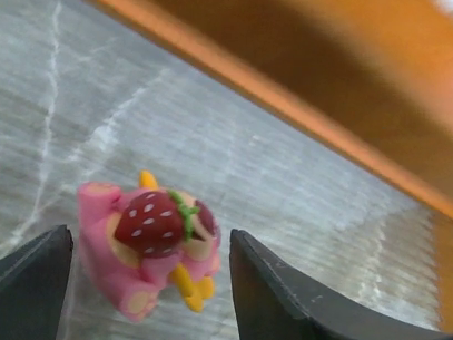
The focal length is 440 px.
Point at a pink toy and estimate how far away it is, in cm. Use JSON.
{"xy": [149, 238], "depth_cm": 13.5}
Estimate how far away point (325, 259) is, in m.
0.27
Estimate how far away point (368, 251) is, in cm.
30.2
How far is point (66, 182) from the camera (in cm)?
19.0
